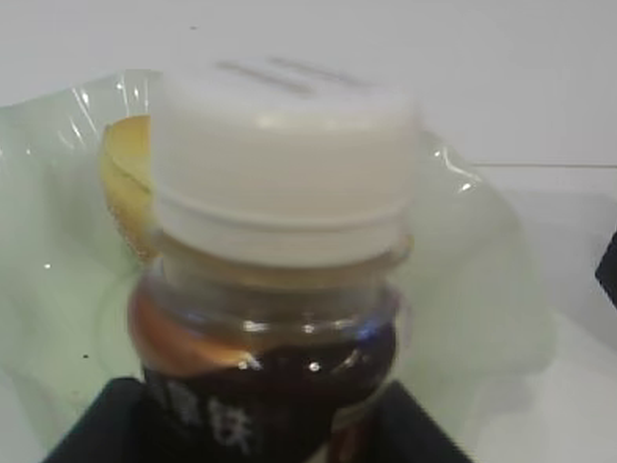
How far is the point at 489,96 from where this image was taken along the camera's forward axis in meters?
0.493

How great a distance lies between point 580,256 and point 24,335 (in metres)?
0.252

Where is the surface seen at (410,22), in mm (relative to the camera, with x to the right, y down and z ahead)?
(73, -152, 571)

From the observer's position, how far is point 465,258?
0.960ft

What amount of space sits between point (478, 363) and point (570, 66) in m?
0.346

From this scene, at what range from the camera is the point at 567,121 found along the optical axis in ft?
1.579

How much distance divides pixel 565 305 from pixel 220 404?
283 mm

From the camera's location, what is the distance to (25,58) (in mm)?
443

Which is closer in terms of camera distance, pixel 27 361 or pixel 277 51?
pixel 27 361

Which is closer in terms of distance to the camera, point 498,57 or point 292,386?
point 292,386

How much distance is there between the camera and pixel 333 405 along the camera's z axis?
9.0 cm

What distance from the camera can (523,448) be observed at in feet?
0.909

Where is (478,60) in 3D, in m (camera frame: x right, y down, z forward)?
(0.114, -0.115, 0.536)

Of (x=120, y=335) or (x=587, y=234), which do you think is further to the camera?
(x=587, y=234)

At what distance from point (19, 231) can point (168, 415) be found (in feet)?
0.693

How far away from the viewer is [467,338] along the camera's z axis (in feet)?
0.901

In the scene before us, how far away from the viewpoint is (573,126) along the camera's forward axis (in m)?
0.479

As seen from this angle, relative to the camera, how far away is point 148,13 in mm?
518

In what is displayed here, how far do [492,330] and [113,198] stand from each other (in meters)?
0.142

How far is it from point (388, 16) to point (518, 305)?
1.166 ft

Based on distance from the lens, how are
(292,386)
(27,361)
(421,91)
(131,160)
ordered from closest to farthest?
(292,386), (27,361), (131,160), (421,91)

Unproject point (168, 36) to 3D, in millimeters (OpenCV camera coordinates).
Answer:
(-90, -126, 494)

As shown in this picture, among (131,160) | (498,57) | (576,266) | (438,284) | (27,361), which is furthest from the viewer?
(498,57)
